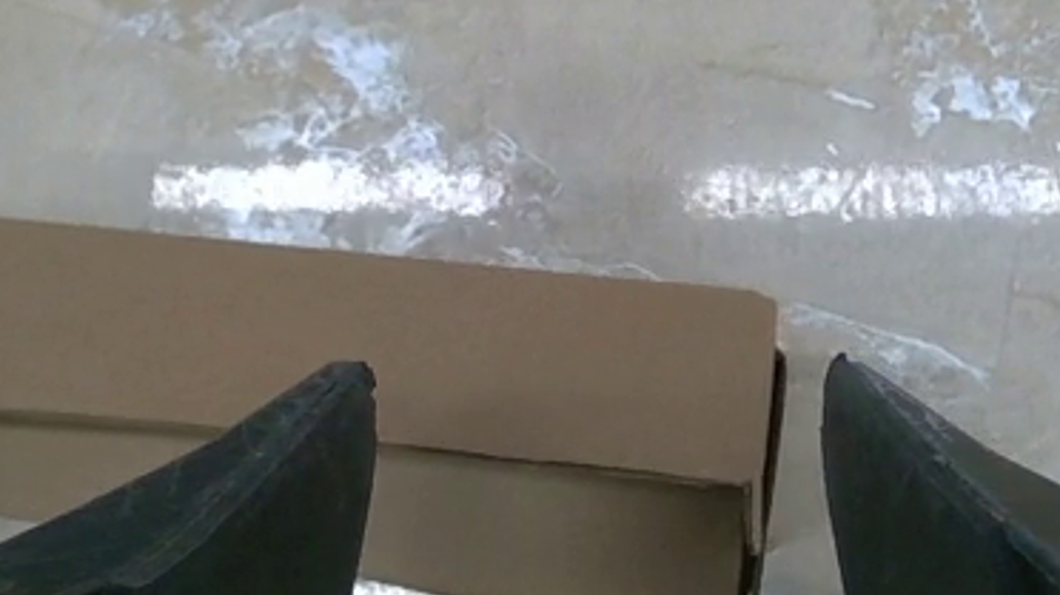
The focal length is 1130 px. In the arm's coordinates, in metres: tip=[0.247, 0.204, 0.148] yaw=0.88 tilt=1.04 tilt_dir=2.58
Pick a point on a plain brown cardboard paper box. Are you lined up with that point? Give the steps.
Plain brown cardboard paper box: at (577, 428)
Going straight down, the gripper lands at: (640, 394)
Gap right in the picture ~ -0.010 m
Gap up in the picture ~ -0.005 m
Picture right, in the arm's axes = (cos(yaw), sin(yaw)) = (cos(0.88), sin(0.88)) = (0.637, 0.771)
Picture up, in the arm's axes = (-sin(yaw), cos(yaw)) = (-0.771, 0.637)
Move = gap right * picture right + gap up * picture up = -0.010 * (0.637, 0.771) + (-0.005) * (-0.771, 0.637) = (-0.003, -0.011) m
Target = tip + move = (0.247, 0.204) + (-0.003, -0.011) = (0.244, 0.193) m
Distance to move = sqrt((-0.003)**2 + (-0.011)**2) = 0.011 m
Lined up (within 0.02 m)? 0.011 < 0.02, so yes
